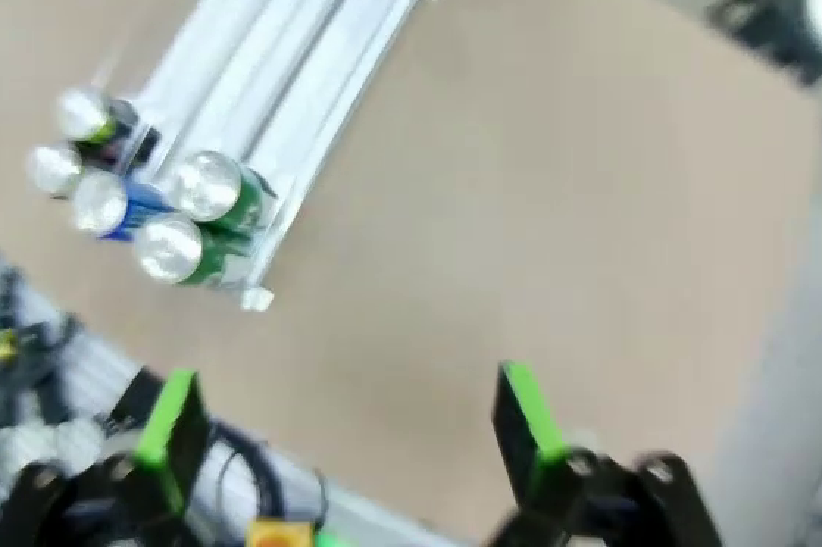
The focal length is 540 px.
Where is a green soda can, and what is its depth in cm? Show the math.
Pixel: (222, 194)
Edge pixels: (207, 223), (237, 162)
Size in the image = √((237 − 207)² + (223 − 162)²) = 68 px
Actual size ≈ 4.7 cm
Depth = focal length × actual size ÷ size in the image = 540 × 4.7 ÷ 68 = 37.3 cm
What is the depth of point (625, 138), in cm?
47.6
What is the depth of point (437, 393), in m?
0.462
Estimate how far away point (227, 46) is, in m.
0.531
